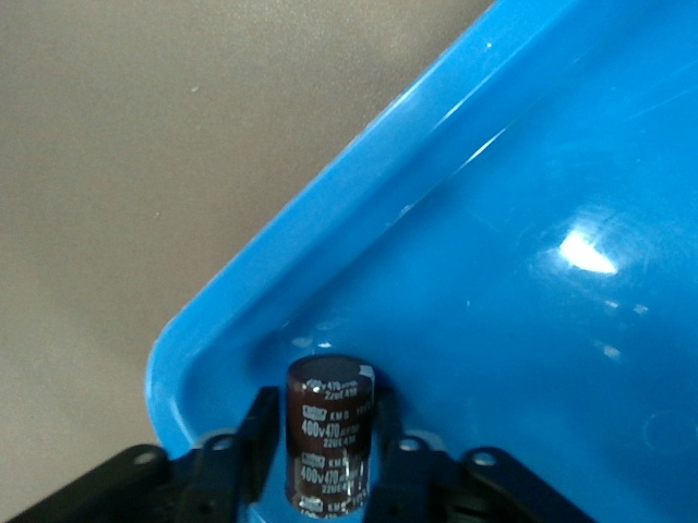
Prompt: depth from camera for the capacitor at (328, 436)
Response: Roughly 0.129 meters.

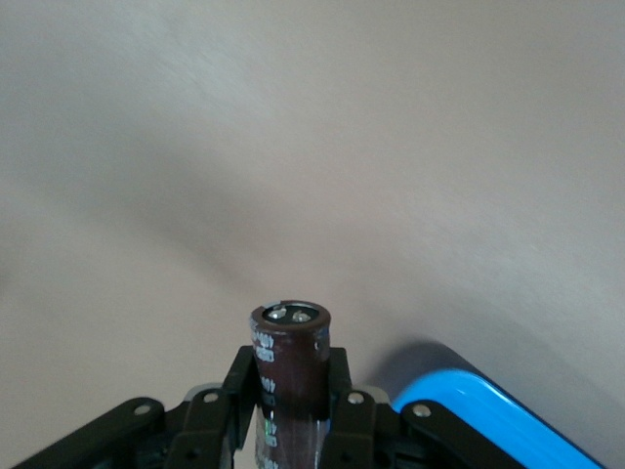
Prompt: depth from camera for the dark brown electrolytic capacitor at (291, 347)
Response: Roughly 0.128 meters.

